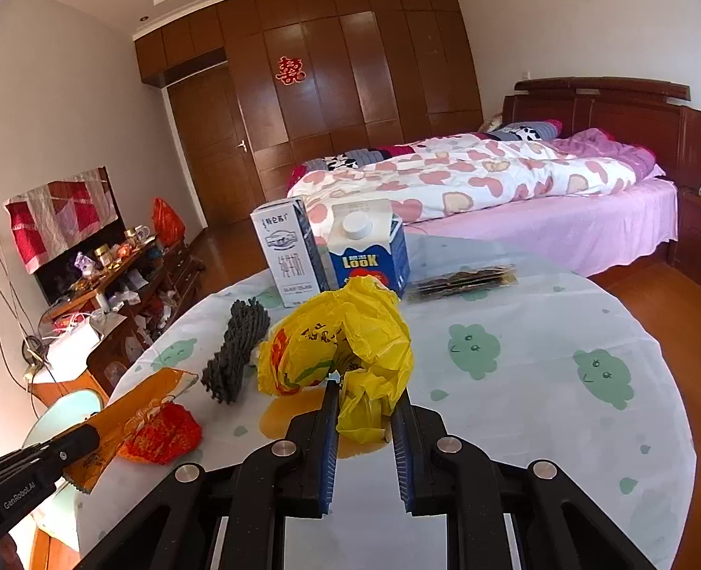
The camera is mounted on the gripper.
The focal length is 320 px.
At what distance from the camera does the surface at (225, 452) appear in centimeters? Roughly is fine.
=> 22 centimeters
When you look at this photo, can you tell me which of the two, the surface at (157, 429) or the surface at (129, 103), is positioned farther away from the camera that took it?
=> the surface at (129, 103)
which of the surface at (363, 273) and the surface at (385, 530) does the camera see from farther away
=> the surface at (363, 273)
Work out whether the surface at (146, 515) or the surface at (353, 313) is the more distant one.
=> the surface at (353, 313)
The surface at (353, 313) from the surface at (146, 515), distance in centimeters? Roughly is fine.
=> 9 centimeters
